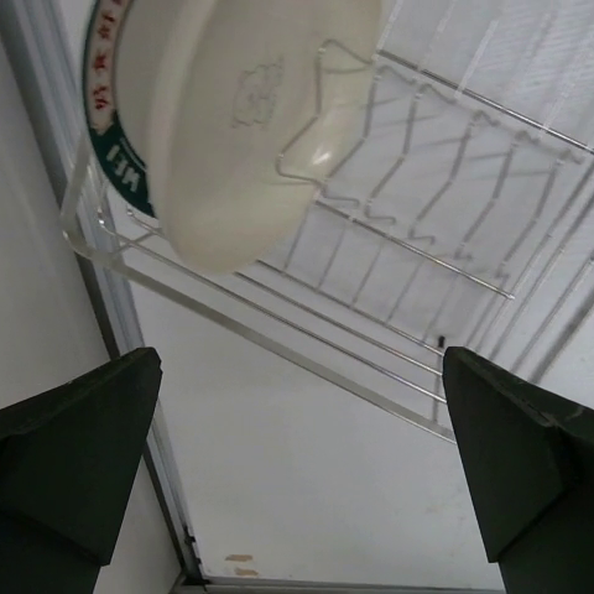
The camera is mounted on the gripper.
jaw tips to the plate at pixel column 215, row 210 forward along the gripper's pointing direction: 12 cm
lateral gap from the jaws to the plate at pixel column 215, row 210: left: 5 cm
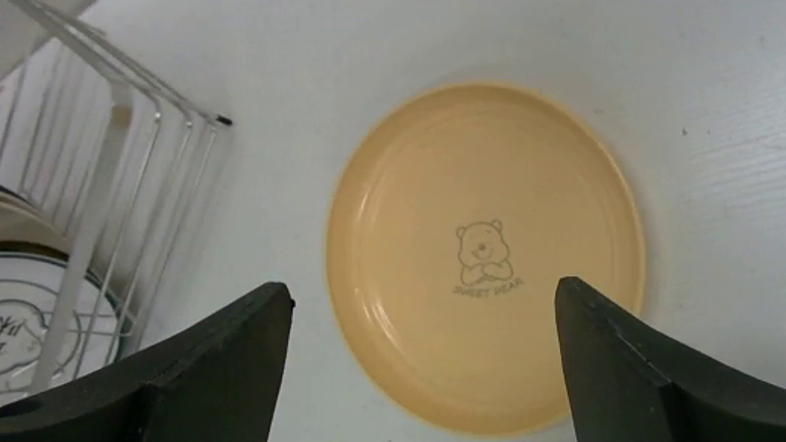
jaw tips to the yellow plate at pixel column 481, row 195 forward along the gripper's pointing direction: 16 cm
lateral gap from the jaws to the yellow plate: right: 3 cm
